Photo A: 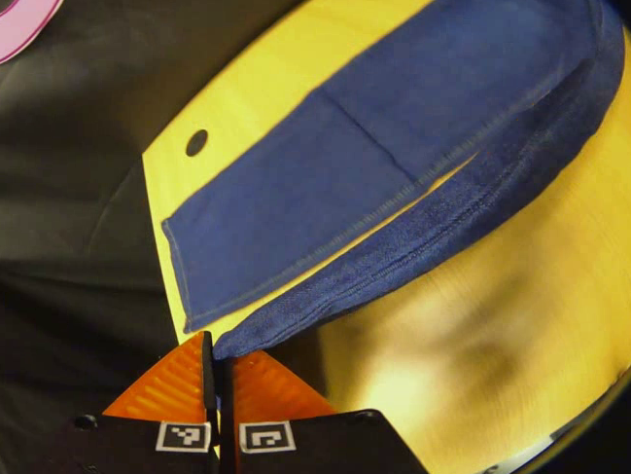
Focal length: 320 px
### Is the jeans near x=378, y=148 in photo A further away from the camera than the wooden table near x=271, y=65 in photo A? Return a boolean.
false

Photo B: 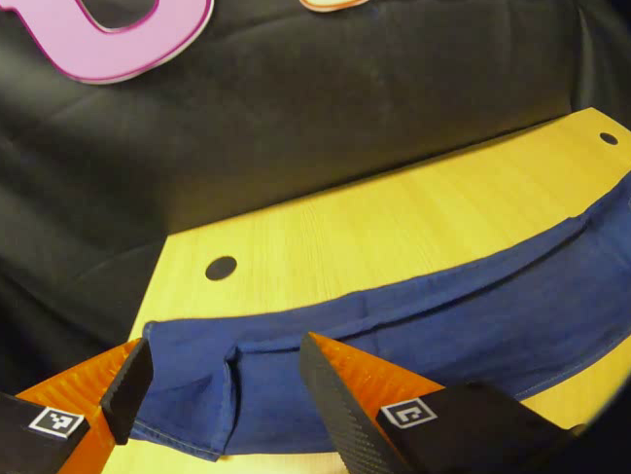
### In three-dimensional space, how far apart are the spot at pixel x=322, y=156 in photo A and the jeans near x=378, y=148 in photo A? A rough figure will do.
7 cm

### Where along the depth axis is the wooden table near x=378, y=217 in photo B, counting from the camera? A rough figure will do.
46 cm

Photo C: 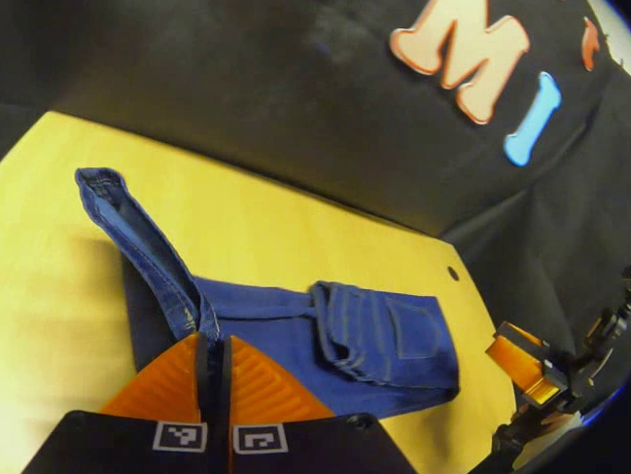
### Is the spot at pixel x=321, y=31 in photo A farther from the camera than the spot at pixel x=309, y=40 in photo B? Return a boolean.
true

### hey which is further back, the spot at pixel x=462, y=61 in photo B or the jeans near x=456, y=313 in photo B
the spot at pixel x=462, y=61 in photo B

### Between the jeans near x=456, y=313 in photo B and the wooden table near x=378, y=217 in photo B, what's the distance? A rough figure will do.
21 cm

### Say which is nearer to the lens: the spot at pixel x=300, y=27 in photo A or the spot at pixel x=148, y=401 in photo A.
the spot at pixel x=148, y=401 in photo A

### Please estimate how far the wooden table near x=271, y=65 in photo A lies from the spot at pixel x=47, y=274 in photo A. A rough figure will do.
72 cm

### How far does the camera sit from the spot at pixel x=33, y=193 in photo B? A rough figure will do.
39 cm

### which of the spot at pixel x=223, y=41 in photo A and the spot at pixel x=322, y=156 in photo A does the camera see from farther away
the spot at pixel x=223, y=41 in photo A

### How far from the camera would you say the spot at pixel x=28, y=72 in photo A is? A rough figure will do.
26 cm

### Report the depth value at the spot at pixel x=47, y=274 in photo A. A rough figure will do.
53 cm

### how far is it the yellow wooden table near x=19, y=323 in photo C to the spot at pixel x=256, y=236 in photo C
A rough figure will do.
31 cm

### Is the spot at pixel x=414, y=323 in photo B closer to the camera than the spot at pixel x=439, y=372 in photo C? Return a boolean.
true

